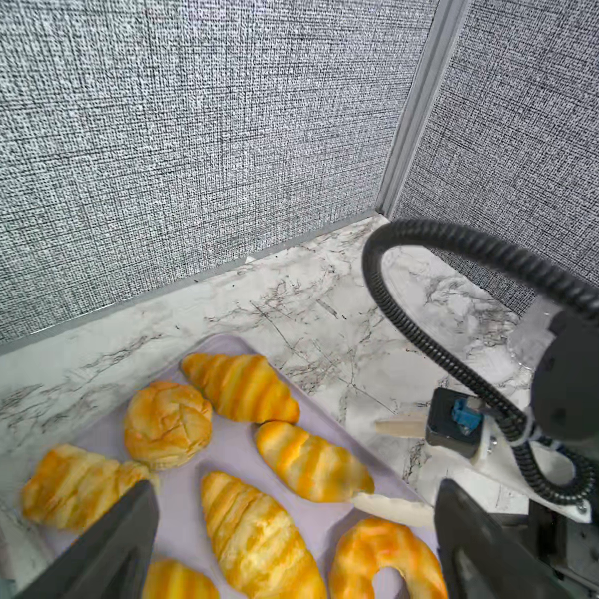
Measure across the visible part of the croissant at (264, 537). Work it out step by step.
Physical size ≈ 6.9 cm
Edges: (217, 561), (293, 523)
Size in pixels = √((293 − 217)² + (561 − 523)²) = 85 px
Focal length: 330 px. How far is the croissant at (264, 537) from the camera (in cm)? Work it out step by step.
Distance = focal length × physical size ÷ size in pixels = 330 × 6.9 ÷ 85 = 26.8 cm
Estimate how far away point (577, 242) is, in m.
0.541
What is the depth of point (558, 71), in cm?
49.0
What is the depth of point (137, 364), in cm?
42.2
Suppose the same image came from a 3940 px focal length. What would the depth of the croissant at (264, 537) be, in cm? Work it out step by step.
Distance = focal length × physical size ÷ size in pixels = 3940 × 6.9 ÷ 85 = 319.8 cm
